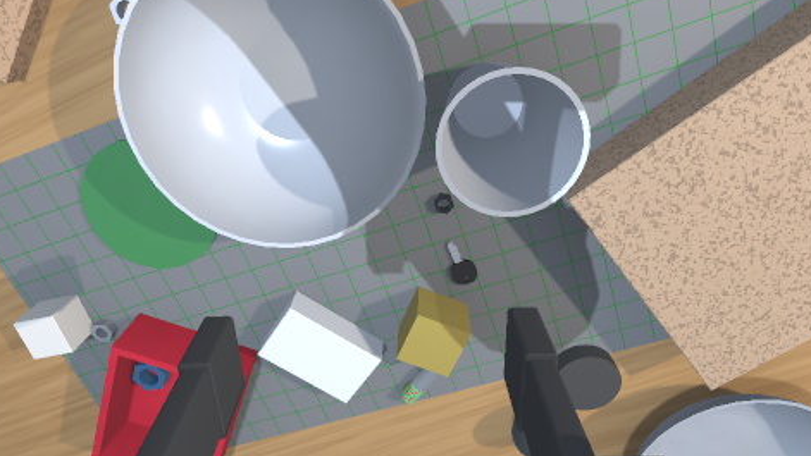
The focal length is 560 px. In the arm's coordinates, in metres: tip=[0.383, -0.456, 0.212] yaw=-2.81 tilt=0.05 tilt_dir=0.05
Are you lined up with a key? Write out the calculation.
Key: at (462, 267)
Spot straight below the gripper: (397, 164)
Offset right in the image ~ 0.045 m
Offset up in the image ~ -0.095 m
Image right, in the arm's axes = (cos(yaw), sin(yaw)) = (cos(-2.81), sin(-2.81)) = (-0.946, -0.326)
Image up, in the arm's axes = (-sin(yaw), cos(yaw)) = (0.326, -0.946)
Move = offset right * image right + offset up * image up = 0.045 * (-0.946, -0.326) + (-0.095) * (0.326, -0.946) = (-0.074, 0.075) m
New position = tip + move = (0.383, -0.456) + (-0.074, 0.075) = (0.309, -0.381) m
Distance to move = sqrt((-0.074)**2 + 0.075**2) = 0.105 m
Lined up (within 0.02 m)? 0.105 >= 0.02, so no
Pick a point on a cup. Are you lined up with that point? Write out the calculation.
Cup: at (510, 140)
Spot straight below the gripper: (397, 164)
Offset right in the image ~ 0.073 m
Offset up in the image ~ 0.007 m
Image right, in the arm's axes = (cos(yaw), sin(yaw)) = (cos(-2.81), sin(-2.81)) = (-0.946, -0.326)
Image up, in the arm's axes = (-sin(yaw), cos(yaw)) = (0.326, -0.946)
Move = offset right * image right + offset up * image up = 0.073 * (-0.946, -0.326) + 0.007 * (0.326, -0.946) = (-0.067, -0.030) m
New position = tip + move = (0.383, -0.456) + (-0.067, -0.030) = (0.316, -0.486) m
Distance to move = sqrt((-0.067)**2 + (-0.030)**2) = 0.073 m
Lined up (within 0.02 m)? 0.073 >= 0.02, so no
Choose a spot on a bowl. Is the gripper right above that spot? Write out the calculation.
Bowl: at (269, 88)
Spot straight below the gripper: (397, 164)
Offset right in the image ~ -0.085 m
Offset up in the image ~ 0.042 m
Image right, in the arm's axes = (cos(yaw), sin(yaw)) = (cos(-2.81), sin(-2.81)) = (-0.946, -0.326)
Image up, in the arm's axes = (-sin(yaw), cos(yaw)) = (0.326, -0.946)
Move = offset right * image right + offset up * image up = -0.085 * (-0.946, -0.326) + 0.042 * (0.326, -0.946) = (0.094, -0.012) m
New position = tip + move = (0.383, -0.456) + (0.094, -0.012) = (0.477, -0.468) m
Distance to move = sqrt(0.094**2 + (-0.012)**2) = 0.095 m
Lined up (within 0.02 m)? 0.095 >= 0.02, so no
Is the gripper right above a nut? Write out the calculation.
Nut: at (443, 209)
Spot straight below the gripper: (397, 164)
Offset right in the image ~ 0.031 m
Offset up in the image ~ -0.046 m
Image right, in the arm's axes = (cos(yaw), sin(yaw)) = (cos(-2.81), sin(-2.81)) = (-0.946, -0.326)
Image up, in the arm's axes = (-sin(yaw), cos(yaw)) = (0.326, -0.946)
Move = offset right * image right + offset up * image up = 0.031 * (-0.946, -0.326) + (-0.046) * (0.326, -0.946) = (-0.044, 0.033) m
New position = tip + move = (0.383, -0.456) + (-0.044, 0.033) = (0.339, -0.423) m
Distance to move = sqrt((-0.044)**2 + 0.033**2) = 0.055 m
Lined up (within 0.02 m)? 0.055 >= 0.02, so no
